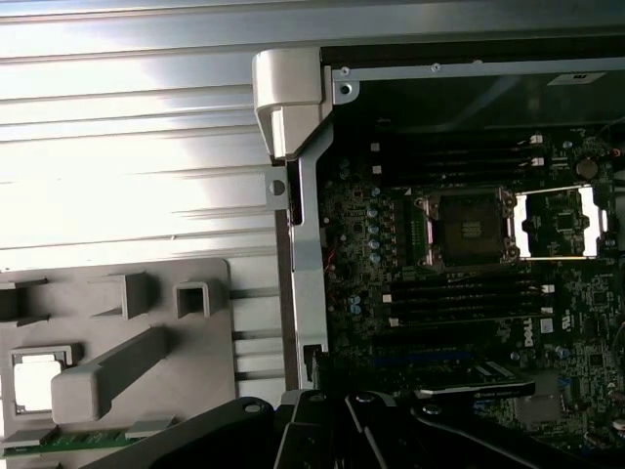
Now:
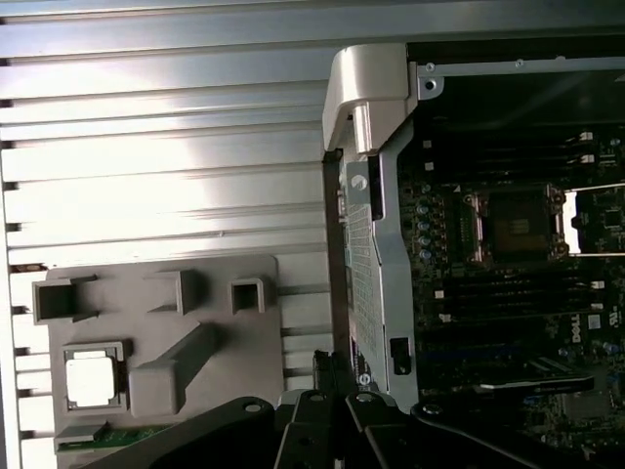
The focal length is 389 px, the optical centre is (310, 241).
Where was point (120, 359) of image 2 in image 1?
[69, 363]
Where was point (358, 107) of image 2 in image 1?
[275, 112]
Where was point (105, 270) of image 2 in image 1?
[56, 273]
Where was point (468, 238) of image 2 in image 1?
[419, 242]
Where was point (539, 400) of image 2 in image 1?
[490, 404]
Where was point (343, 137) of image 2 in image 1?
hidden
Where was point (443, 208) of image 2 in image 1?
[393, 211]
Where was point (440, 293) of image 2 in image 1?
[388, 297]
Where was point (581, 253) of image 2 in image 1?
[531, 257]
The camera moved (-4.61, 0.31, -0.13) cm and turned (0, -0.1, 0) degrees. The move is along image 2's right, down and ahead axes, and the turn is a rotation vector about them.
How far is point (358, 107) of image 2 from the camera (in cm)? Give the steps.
Same point in image 1: (275, 112)
Lens distortion: small
Without the rotation = (275, 112) rotated by (0, 0.1, 0) degrees = (276, 112)
Shift in x = 276 − 358 = -82 px
Pixels from centre = 276 − 310 = -34 px
Depth = (focal length × move right − pixels from centre × move ahead) ÷ shift = (389 × (-4.61) − (-34) × (-0.13)) ÷ (-82) = (-1793.29 − 4.42) ÷ (-82) = -1797.71 ÷ (-82) = 21.9 cm
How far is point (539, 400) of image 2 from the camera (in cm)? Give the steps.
Same point in image 1: (490, 404)
Lens distortion: small
Without the rotation = (490, 404) rotated by (0, 0.1, 0) degrees = (491, 404)
Shift in x = 491 − 539 = -48 px
Pixels from centre = 491 − 310 = 181 px
Depth = (focal length × move right − pixels from centre × move ahead) ÷ shift = (389 × (-4.61) − 181 × (-0.13)) ÷ (-48) = (-1793.29 − (-23.53)) ÷ (-48) = -1769.76 ÷ (-48) = 36.9 cm
